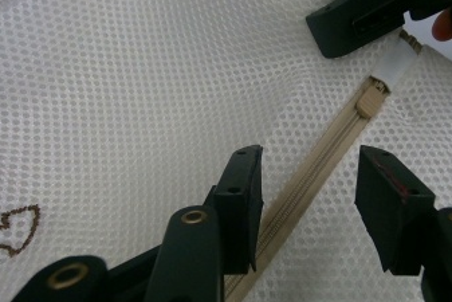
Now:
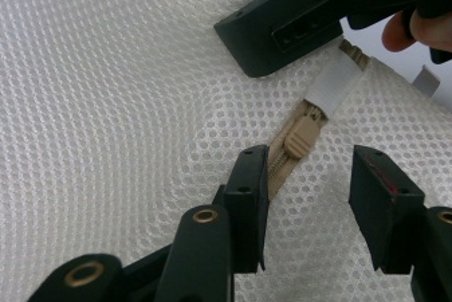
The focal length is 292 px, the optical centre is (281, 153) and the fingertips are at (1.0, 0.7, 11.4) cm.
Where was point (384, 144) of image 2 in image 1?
[440, 108]
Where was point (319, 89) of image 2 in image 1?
[383, 67]
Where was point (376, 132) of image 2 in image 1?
[432, 99]
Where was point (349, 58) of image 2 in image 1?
[407, 43]
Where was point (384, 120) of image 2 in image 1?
[438, 91]
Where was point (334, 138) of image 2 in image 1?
[396, 106]
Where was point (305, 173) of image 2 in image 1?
[369, 136]
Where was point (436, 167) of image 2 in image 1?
out of view
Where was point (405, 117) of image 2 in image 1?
out of view
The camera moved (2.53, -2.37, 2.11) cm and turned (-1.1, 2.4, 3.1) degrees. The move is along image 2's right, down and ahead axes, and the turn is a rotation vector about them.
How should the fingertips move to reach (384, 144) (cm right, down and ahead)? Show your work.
In image 1: (440, 108)
Lens distortion: small
Without the rotation = (440, 108) rotated by (1.1, -2.4, -3.1) degrees = (422, 95)
Disparity in y = 95 - 144 = -49 px
Pixels from centre = 95 - 153 = -58 px
Depth = (focal length * move down - pixels from centre * move ahead) / disparity = (292 * (-2.37) - (-58) * 2.11) / (-49) = (-692.04 - (-122.38)) / (-49) = -569.66 / (-49) = 11.6 cm
Right of the camera = (x - centre x) * depth / focal length = (384 - 281) * 11.6 / 292 = 4.1 cm
Down from the camera = (y - centre y) * depth / focal length = (144 - 153) * 11.6 / 292 = -0.4 cm
From the fingertips = (right, down, depth) - fingertips = (4.1, -0.4, 11.6) - (1.0, 0.7, 11.4) = (3.1, -1.1, 0.2) cm
Between the fingers? maybe
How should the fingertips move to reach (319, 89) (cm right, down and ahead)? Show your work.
In image 1: (383, 67)
Lens distortion: small
Without the rotation = (383, 67) rotated by (1.1, -2.4, -3.1) degrees = (365, 57)
Disparity in x = 365 - 319 = 46 px
Pixels from centre = 365 - 281 = 84 px
Depth = (focal length * move right - pixels from centre * move ahead) / disparity = (292 * 2.53 - 84 * 2.11) / 46 = (738.76 - 177.24) / 46 = 561.52 / 46 = 12.2 cm
Right of the camera = (x - centre x) * depth / focal length = (319 - 281) * 12.2 / 292 = 1.6 cm
Down from the camera = (y - centre y) * depth / focal length = (89 - 153) * 12.2 / 292 = -2.7 cm
From the fingertips = (right, down, depth) - fingertips = (1.6, -2.7, 12.2) - (1.0, 0.7, 11.4) = (0.6, -3.4, 0.8) cm
Between the fingers? no
